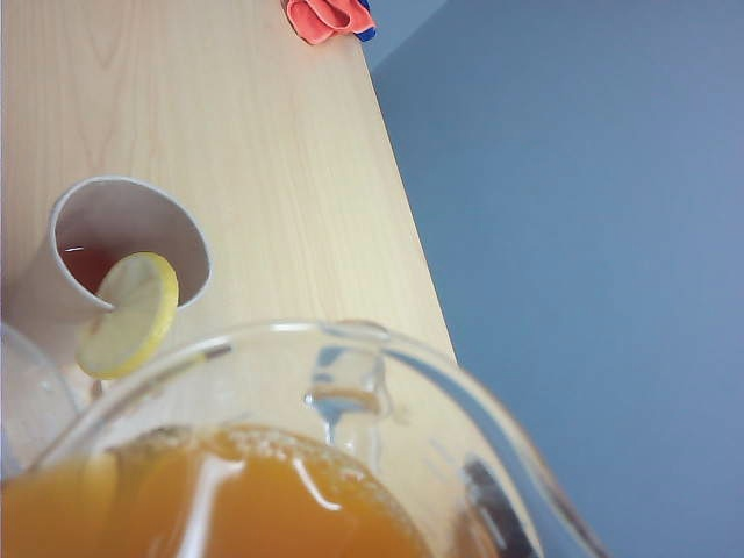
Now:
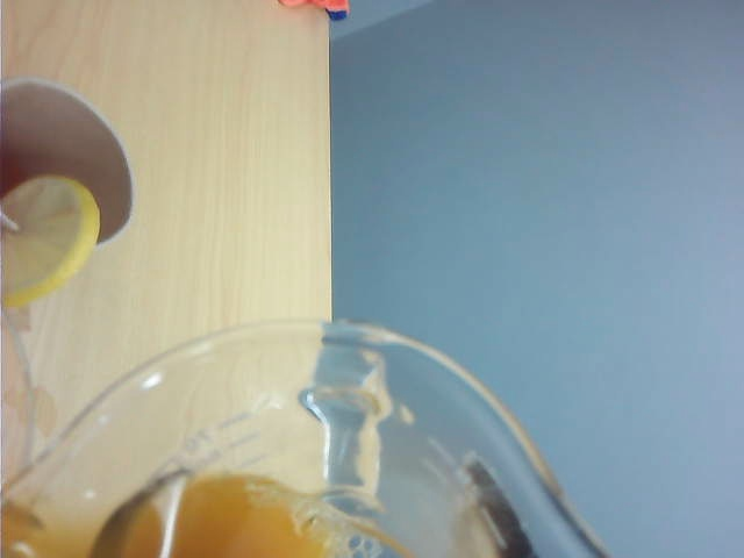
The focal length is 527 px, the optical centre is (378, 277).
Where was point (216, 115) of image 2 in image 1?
[278, 165]
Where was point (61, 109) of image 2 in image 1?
[127, 197]
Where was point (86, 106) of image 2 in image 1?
[146, 187]
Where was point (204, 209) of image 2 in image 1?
[289, 253]
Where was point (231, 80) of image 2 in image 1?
[283, 130]
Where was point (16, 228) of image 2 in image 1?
[112, 307]
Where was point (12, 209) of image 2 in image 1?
[106, 293]
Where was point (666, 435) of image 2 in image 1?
out of view
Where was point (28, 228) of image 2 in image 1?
[121, 304]
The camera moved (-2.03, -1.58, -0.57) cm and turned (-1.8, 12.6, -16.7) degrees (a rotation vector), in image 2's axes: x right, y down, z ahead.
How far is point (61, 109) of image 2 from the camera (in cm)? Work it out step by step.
Same point in image 1: (127, 197)
Lens distortion: small
With the camera's turn undone = (127, 197) rotated by (1.8, -12.6, 16.7) degrees = (8, 70)
Parallax in x = 8 − 61 = -53 px
Pixels from centre = 8 − 378 = -370 px
Depth = (focal length × move right − pixels from centre × move ahead) / parallax = (527 × (-2.03) − (-370) × (-0.57)) / (-53) = (-1069.81 − 210.9) / (-53) = -1280.71 / (-53) = 24.2 cm
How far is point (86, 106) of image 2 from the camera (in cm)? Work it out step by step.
Same point in image 1: (146, 187)
Lens distortion: small
With the camera's turn undone = (146, 187) rotated by (1.8, -12.6, 16.7) degrees = (35, 67)
Parallax in x = 35 − 86 = -51 px
Pixels from centre = 35 − 378 = -343 px
Depth = (focal length × move right − pixels from centre × move ahead) / parallax = (527 × (-2.03) − (-343) × (-0.57)) / (-51) = (-1069.81 − 195.51) / (-51) = -1265.32 / (-51) = 24.8 cm
